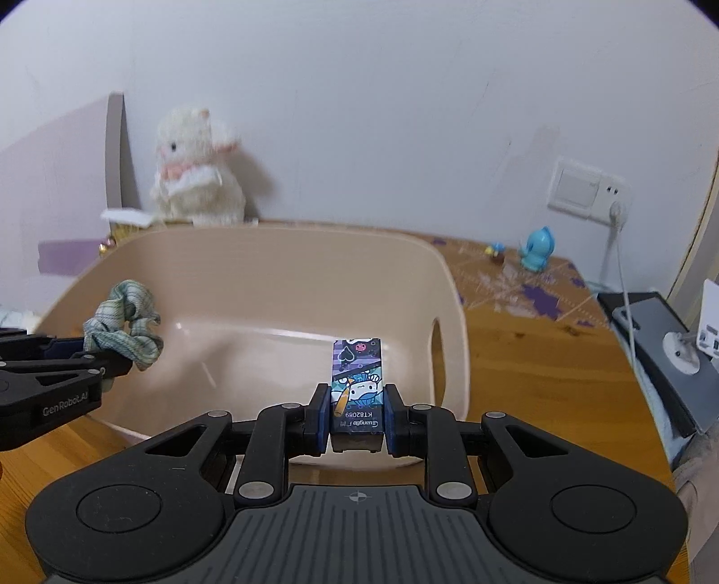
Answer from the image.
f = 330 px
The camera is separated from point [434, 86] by 40.0 centimeters.
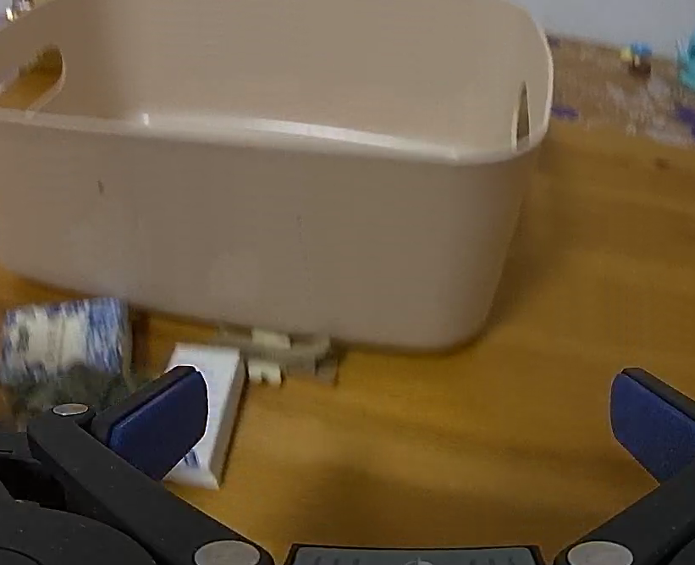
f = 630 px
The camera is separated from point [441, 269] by 24.6 centimeters.
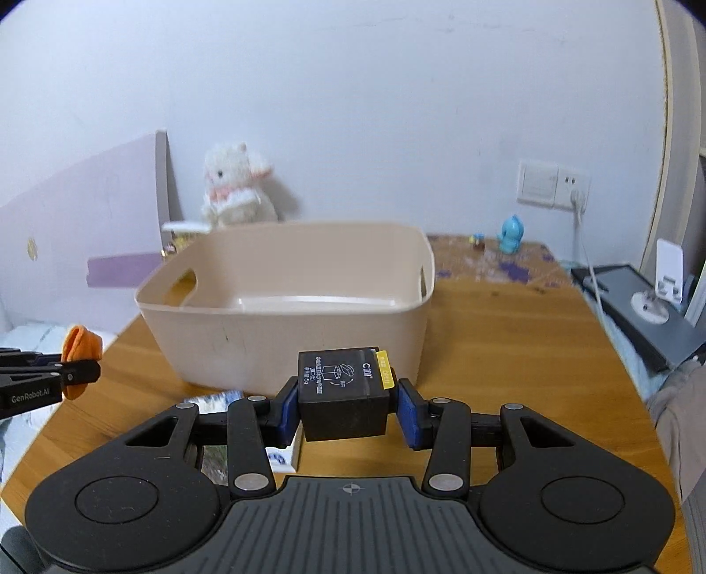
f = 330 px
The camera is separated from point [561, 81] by 43.8 centimeters.
